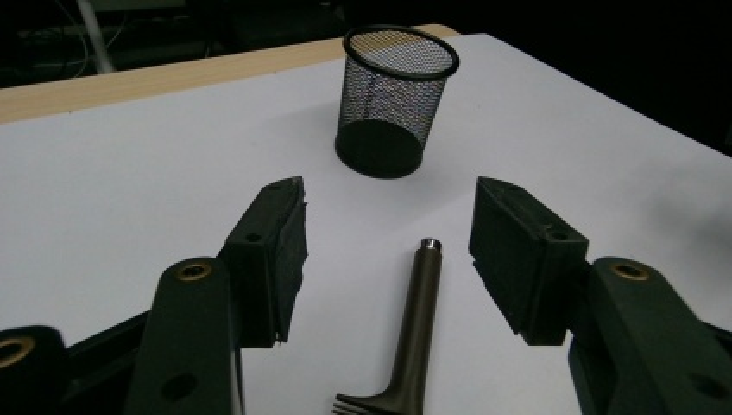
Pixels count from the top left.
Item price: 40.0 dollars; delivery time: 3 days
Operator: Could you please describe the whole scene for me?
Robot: Two black gripper fingers reach in over a table with a white surface and a light wood-coloured edge. A dark, slim-handled object with prongs or bristles at its near end lies between them, and a black mesh holder stands further back. The background beyond the table is dark, with some cables at the upper left.
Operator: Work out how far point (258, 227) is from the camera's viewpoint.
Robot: 82 mm
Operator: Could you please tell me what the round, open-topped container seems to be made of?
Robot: It seems to be made of dark metal mesh.
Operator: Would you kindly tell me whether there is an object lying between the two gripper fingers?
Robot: Yes, there is.
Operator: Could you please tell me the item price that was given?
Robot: 40.0 dollars
